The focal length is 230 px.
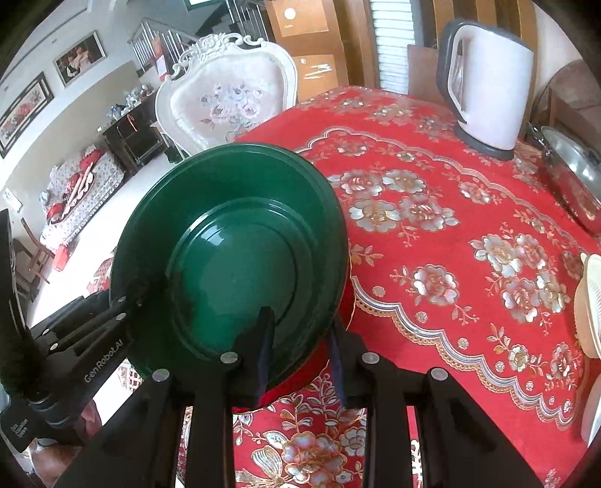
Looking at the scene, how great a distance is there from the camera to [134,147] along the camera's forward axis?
224.2 cm

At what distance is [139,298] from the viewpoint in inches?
5.21

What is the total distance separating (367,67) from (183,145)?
85.6cm

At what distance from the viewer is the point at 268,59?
553mm

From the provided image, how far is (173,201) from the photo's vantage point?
0.17 meters

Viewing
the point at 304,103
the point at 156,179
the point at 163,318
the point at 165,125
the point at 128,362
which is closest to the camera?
the point at 163,318

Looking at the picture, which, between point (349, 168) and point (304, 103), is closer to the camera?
point (349, 168)

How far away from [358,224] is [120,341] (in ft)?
0.80

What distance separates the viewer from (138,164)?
2.41 meters

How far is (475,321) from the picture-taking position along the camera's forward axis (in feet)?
0.54

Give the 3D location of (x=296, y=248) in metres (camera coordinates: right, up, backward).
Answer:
(-0.001, 0.004, -0.164)

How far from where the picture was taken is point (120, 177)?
2.30m

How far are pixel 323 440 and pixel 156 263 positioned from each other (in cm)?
20.3

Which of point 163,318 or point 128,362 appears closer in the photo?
point 163,318

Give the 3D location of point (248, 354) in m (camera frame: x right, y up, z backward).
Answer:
(-0.019, -0.039, -0.083)

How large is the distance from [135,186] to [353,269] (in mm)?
2963

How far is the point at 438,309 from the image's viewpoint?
7.16 inches

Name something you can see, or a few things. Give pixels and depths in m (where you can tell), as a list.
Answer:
- white kettle [488,86]
- lid [575,169]
- dark green plate [233,255]: 0.179 m
